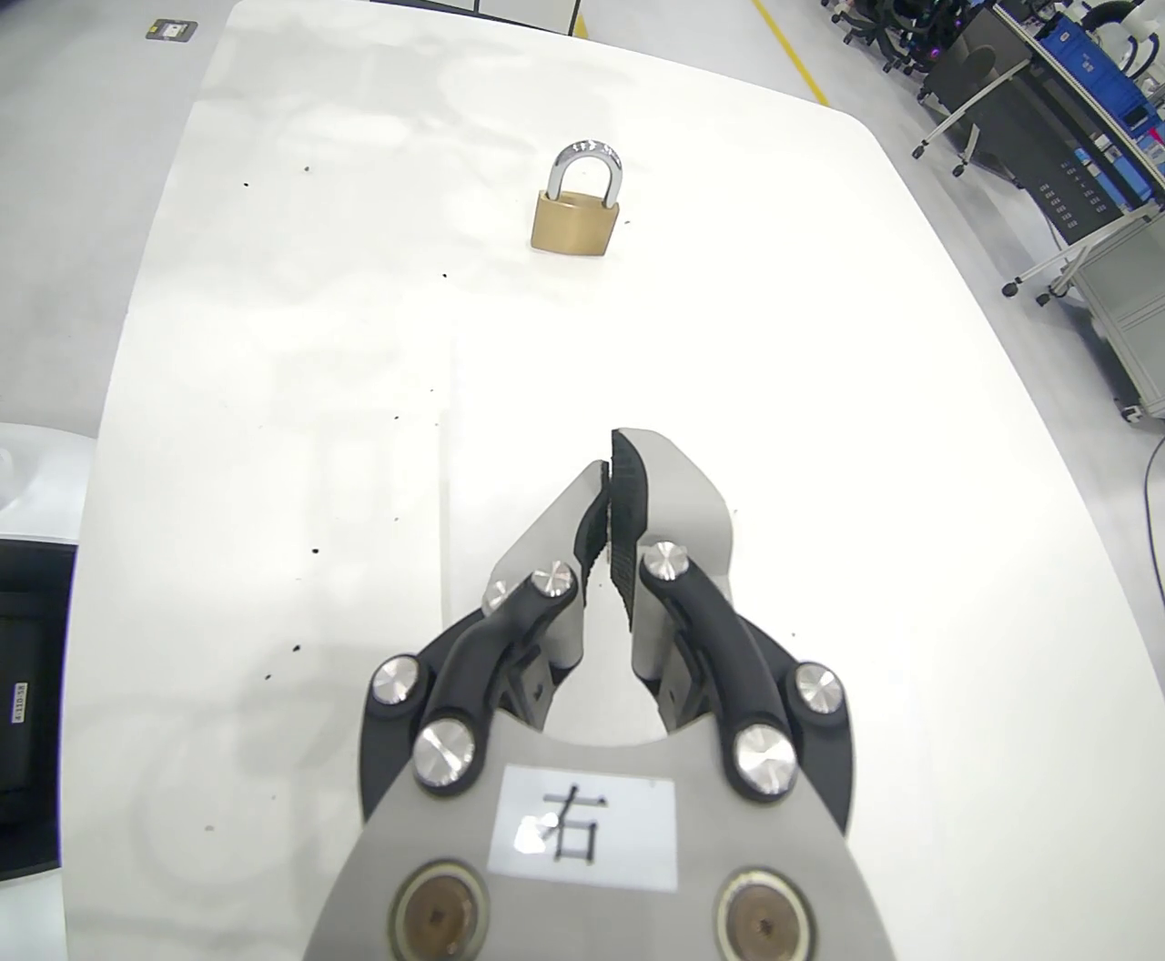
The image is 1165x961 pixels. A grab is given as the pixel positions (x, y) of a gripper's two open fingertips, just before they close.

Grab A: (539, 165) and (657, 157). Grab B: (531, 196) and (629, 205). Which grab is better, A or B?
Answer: B

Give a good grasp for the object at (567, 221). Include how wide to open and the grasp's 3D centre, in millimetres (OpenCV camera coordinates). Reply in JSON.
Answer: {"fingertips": [[524, 191], [636, 212]], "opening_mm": 63, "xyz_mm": [-7, -140, 234]}

